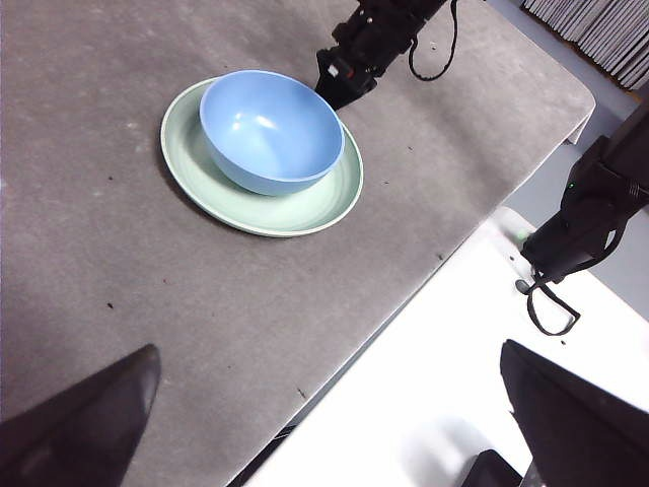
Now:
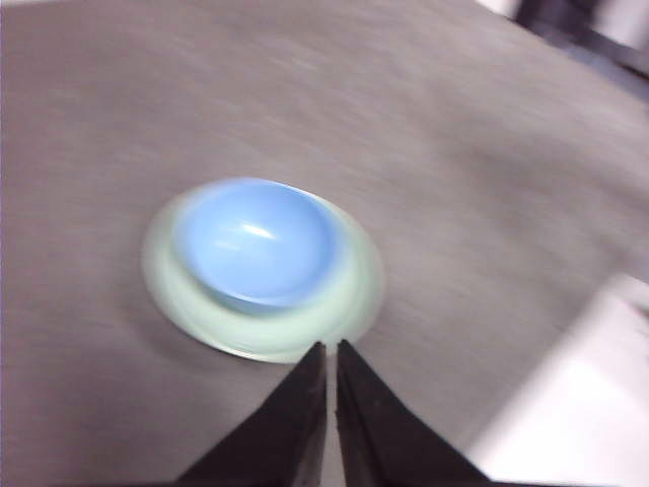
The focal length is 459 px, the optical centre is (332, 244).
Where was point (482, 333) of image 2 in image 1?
[369, 262]
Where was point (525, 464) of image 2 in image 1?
[403, 381]
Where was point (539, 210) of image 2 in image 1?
[428, 143]
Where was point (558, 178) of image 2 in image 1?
[447, 112]
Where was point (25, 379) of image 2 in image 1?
out of view
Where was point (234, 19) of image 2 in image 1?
out of view
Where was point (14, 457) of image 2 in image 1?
out of view
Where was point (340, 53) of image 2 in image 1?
out of view
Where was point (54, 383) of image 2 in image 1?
out of view
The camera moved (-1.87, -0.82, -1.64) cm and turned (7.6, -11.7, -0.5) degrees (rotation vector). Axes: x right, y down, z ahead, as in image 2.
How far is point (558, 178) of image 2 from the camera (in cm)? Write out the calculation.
Same point in image 1: (447, 112)
Lens distortion: small
With the camera's turn undone = (447, 112) rotated by (-7.6, 11.7, 0.5) degrees = (549, 170)
Disparity in x = 549 - 558 = -9 px, too small to triangulate
Depth by eye: about 64.5 cm
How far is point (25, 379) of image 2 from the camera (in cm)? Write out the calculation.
Same point in image 1: out of view, so can't triangulate
Depth by eye: about 34.0 cm
